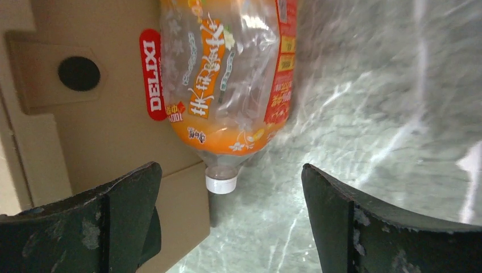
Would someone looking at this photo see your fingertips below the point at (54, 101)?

yes

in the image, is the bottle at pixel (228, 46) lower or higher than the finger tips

higher

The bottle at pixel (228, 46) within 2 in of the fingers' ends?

no

